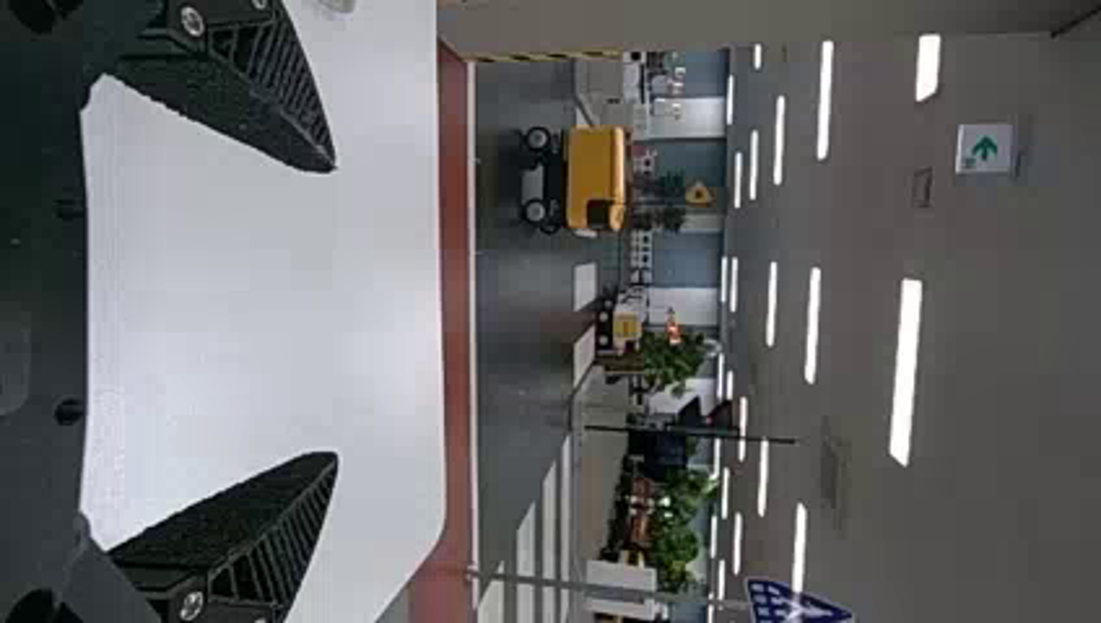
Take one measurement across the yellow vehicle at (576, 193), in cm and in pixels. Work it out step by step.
True size ≈ 73.5 cm
Opposite edges: (576, 128), (576, 229)
Size in the image = 229 - 128 = 101 px
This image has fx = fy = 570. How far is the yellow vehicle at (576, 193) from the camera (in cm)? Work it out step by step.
Distance = focal length · true size / size in the image = 570 · 73.5 / 101 = 414.8 cm
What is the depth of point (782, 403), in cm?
753.9
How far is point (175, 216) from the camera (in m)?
0.298
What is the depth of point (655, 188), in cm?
1233.1
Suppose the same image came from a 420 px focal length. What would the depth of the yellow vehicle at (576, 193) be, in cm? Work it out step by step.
Distance = focal length · true size / size in the image = 420 · 73.5 / 101 = 305.6 cm
